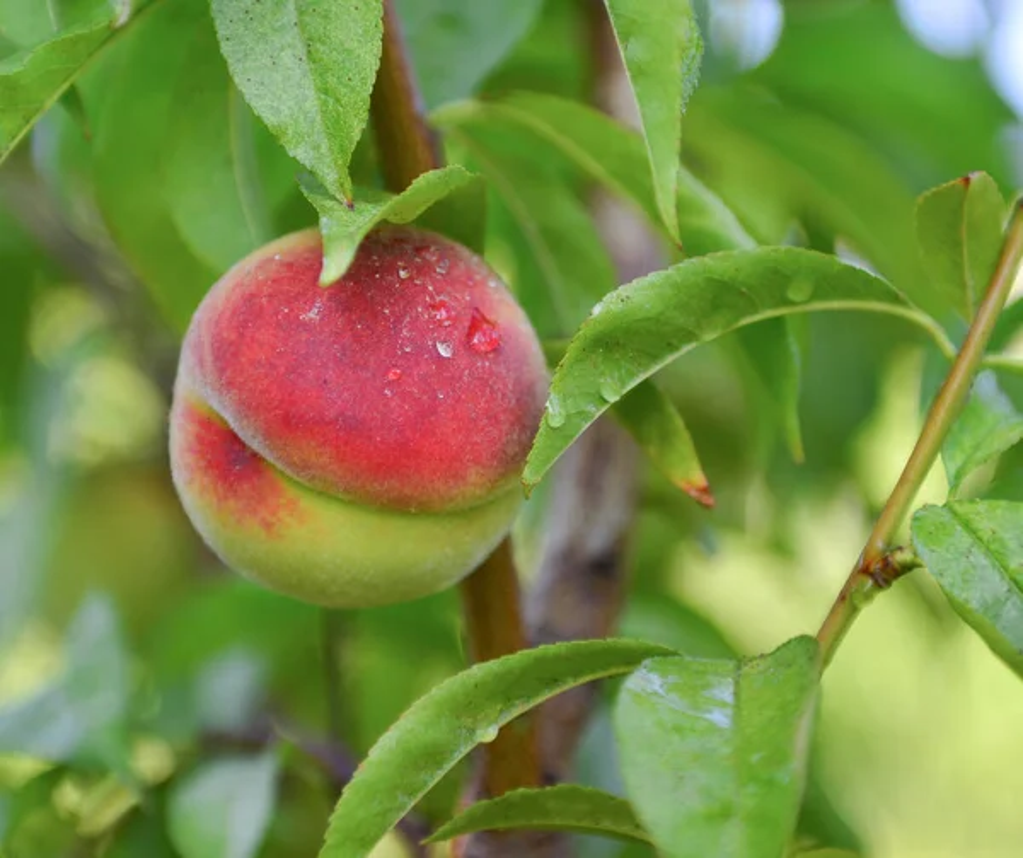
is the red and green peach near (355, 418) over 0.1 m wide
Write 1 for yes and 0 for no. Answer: 0
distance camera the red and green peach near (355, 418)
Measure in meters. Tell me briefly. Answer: Maybe 0.328 m.
